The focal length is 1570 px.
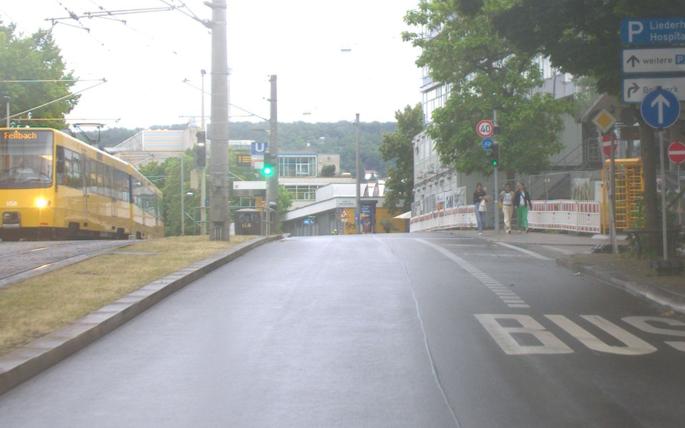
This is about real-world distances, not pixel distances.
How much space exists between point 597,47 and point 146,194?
131ft

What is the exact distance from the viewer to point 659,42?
3039 centimetres

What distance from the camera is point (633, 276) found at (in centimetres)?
2303

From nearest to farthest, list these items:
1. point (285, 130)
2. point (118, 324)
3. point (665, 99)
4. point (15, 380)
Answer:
point (15, 380) → point (118, 324) → point (665, 99) → point (285, 130)

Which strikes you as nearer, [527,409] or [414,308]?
[527,409]

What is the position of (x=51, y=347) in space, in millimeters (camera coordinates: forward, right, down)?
(12182, -2251, 1020)

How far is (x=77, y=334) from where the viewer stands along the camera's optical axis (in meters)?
13.1

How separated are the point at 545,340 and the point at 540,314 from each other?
8.78ft

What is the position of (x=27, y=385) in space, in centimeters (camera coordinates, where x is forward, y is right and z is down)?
(1087, -217, 117)

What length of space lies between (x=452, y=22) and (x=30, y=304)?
55.3 metres

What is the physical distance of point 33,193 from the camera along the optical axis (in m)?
47.3

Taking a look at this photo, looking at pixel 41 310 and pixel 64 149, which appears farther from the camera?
pixel 64 149

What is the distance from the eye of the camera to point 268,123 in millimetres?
65265

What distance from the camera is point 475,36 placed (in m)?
67.3

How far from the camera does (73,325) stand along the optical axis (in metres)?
13.7

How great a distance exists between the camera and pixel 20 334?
1284 cm

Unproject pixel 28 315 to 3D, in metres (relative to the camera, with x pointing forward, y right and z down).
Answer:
(14.49, -2.88, 0.93)

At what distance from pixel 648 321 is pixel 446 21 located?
54.8m

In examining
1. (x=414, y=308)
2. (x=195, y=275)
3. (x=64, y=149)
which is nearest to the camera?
(x=414, y=308)

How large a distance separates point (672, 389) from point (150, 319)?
6.50 meters

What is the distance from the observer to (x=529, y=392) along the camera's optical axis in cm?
1056

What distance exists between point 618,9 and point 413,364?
56.5 ft

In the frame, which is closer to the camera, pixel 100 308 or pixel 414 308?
pixel 100 308
